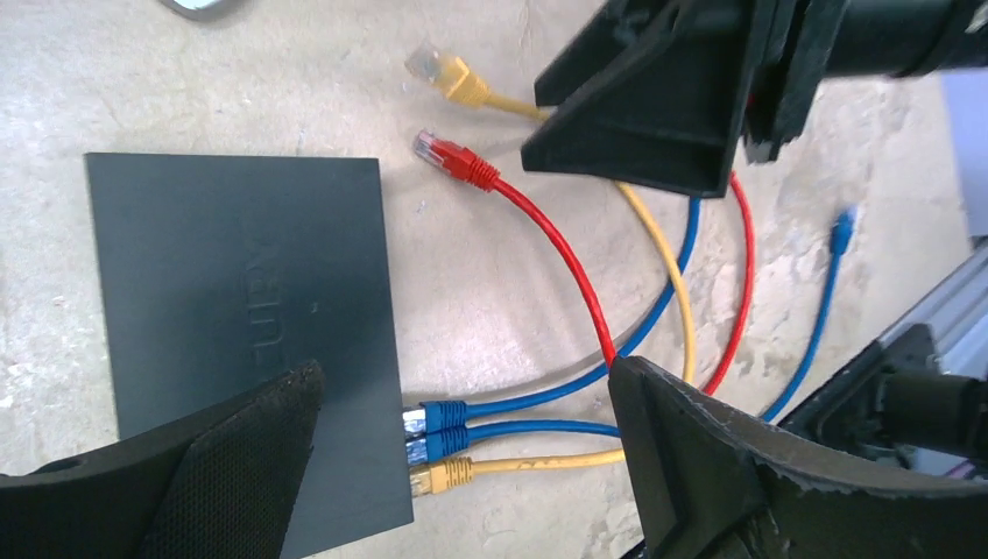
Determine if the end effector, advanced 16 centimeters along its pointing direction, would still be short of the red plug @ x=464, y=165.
no
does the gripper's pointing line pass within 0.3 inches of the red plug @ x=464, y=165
no
